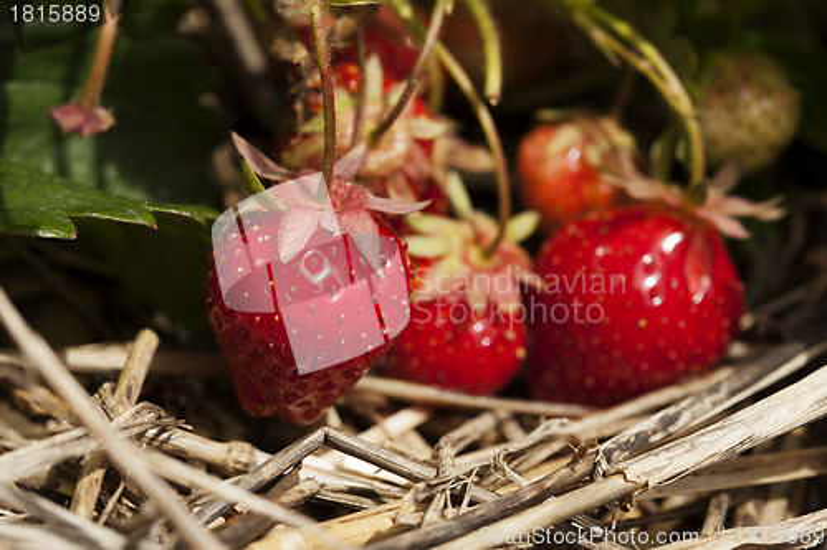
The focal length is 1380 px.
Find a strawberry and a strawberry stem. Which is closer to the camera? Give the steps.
Strawberry: pixel (306, 291), depth ≈ 18.6 cm
Strawberry stem: pixel (488, 137), depth ≈ 21.7 cm
Comparison: 18.6 < 21.7
Answer: strawberry
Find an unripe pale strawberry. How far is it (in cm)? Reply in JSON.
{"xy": [746, 111], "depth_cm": 23.8}
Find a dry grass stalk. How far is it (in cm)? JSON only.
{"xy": [123, 402], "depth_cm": 19.0}
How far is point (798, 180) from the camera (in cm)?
27.2
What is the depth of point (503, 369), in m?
0.224
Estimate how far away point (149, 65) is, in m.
0.231
